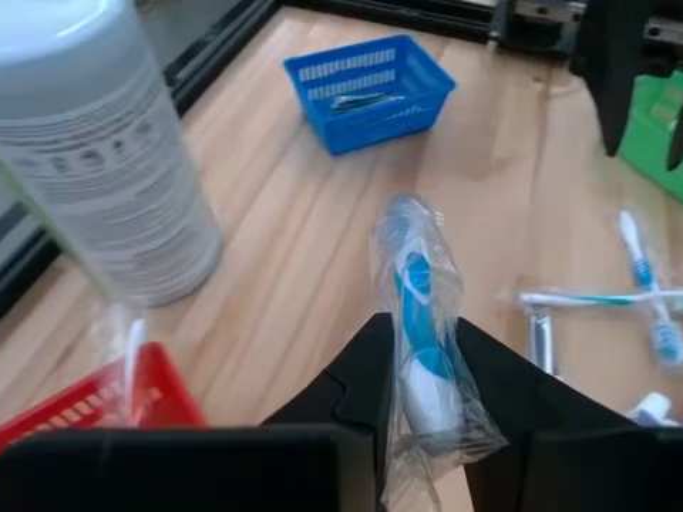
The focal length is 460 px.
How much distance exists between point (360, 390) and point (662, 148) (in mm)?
499

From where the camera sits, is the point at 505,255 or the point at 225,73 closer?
the point at 505,255

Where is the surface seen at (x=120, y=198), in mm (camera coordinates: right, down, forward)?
(-133, -35, 289)

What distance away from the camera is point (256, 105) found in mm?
539

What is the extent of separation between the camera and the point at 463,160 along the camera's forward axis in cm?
48.3

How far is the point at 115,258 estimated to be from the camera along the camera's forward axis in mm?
325

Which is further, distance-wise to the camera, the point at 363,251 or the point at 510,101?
the point at 510,101

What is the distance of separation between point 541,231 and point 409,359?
383mm

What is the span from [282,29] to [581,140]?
42.0 centimetres

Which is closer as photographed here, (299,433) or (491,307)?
(299,433)

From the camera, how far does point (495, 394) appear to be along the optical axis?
68 mm

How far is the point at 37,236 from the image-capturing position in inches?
16.12

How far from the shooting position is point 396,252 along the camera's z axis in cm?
12.0

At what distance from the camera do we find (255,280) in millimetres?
396

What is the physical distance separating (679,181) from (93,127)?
50.3 centimetres

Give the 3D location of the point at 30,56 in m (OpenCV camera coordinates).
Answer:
(-0.139, -0.090, 0.219)

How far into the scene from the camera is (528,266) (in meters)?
0.400

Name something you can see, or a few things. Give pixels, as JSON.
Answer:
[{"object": "clear wrapper", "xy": [417, 305]}]
